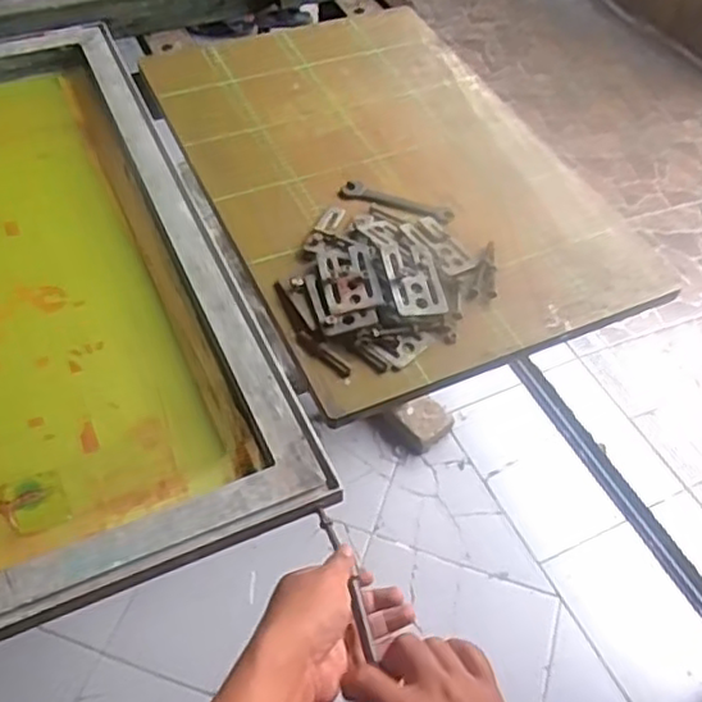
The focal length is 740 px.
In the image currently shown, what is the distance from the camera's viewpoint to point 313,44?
982 mm

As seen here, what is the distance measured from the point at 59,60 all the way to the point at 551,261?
0.63 metres

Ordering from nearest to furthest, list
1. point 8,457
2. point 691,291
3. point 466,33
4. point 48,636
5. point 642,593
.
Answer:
point 8,457, point 48,636, point 642,593, point 691,291, point 466,33

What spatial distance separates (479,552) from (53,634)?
0.83 m

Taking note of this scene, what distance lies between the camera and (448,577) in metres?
1.47

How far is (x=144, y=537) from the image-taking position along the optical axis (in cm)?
53.3

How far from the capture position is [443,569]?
147.0cm

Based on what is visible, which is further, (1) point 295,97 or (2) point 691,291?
(2) point 691,291

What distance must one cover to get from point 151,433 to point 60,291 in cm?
18.4

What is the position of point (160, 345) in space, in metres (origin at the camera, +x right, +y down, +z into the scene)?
(-0.172, -0.005, 0.671)

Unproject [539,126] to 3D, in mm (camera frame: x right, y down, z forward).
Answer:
(653, -777, 2570)

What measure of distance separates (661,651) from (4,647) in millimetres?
1229

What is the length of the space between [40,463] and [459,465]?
119.2cm

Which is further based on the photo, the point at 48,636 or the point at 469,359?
the point at 48,636

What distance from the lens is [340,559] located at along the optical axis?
512 mm

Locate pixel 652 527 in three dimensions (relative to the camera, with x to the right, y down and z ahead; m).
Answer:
(0.648, 0.379, 1.597)

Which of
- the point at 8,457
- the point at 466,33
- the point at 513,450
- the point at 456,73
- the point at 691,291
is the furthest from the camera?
the point at 466,33

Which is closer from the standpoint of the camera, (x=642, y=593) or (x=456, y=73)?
(x=456, y=73)

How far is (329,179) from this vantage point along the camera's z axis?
821 millimetres

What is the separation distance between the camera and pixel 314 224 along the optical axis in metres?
0.78

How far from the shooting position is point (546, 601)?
1.41 meters

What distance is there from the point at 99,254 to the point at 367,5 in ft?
1.95

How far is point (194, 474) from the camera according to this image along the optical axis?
589 millimetres
